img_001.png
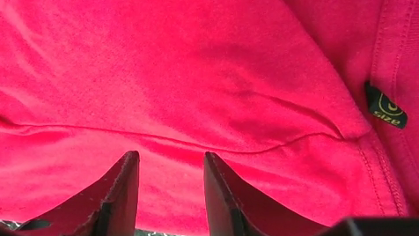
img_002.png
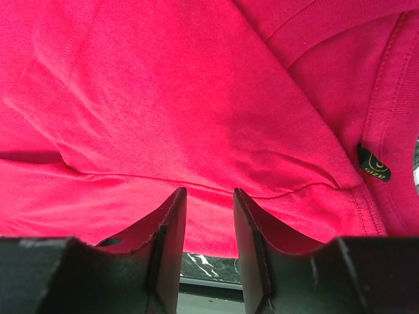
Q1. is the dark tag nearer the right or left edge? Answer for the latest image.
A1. right

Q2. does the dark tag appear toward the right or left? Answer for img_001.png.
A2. right

